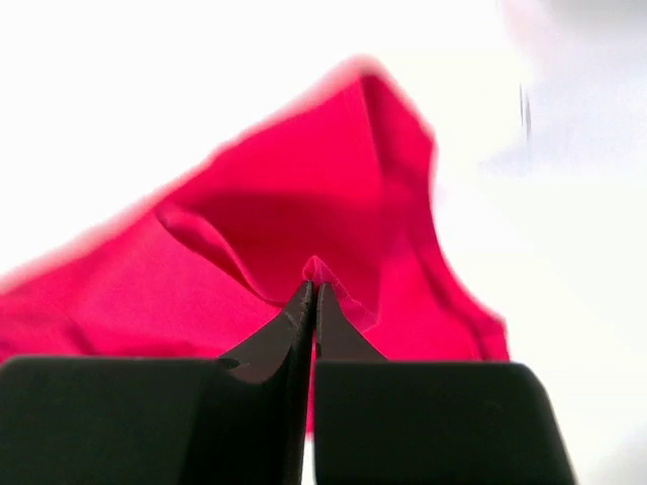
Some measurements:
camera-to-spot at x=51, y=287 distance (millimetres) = 299
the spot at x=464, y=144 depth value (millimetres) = 247
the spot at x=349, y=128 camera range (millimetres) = 249
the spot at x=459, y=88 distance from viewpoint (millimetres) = 237
